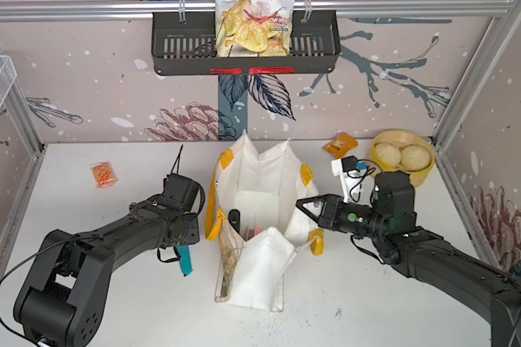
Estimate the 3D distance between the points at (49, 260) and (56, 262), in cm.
1.0
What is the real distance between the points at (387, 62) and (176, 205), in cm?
71.3
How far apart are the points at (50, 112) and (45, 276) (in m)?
0.791
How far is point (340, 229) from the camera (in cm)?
79.7
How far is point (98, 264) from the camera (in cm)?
51.4
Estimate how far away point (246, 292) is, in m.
0.905
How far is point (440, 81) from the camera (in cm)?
115.7
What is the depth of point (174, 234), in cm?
72.5
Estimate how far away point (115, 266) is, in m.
0.567
